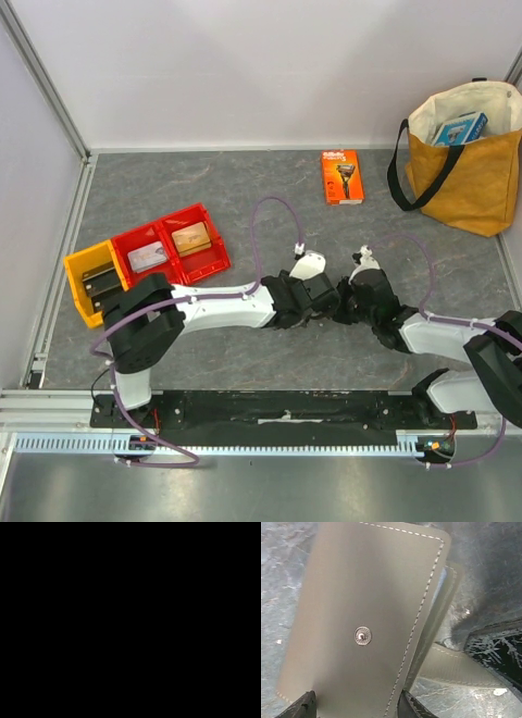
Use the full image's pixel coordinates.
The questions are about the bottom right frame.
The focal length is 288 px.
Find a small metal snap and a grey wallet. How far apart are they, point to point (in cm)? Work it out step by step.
Small metal snap: at (363, 636), depth ≈ 13.9 cm
Grey wallet: at (355, 588), depth ≈ 13.6 cm
Difference in the image plane ≈ 2.3 cm
Depth difference = 13.9 - 13.6 = 0.3 cm
Straight-line distance = √(difference in the image plane² + depth difference²) = √(2.3² + 0.3²) = 2.3 cm
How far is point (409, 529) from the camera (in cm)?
12.4
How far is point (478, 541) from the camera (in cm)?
15.2
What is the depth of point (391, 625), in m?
0.134
